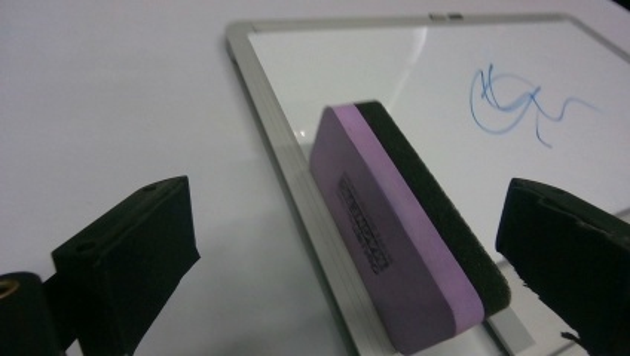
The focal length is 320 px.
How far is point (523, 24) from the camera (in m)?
0.378
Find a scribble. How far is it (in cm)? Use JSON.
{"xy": [513, 109], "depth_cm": 27.0}
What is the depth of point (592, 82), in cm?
32.5
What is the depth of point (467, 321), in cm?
10.7
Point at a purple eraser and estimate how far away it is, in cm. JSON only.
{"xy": [421, 289], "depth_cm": 11.9}
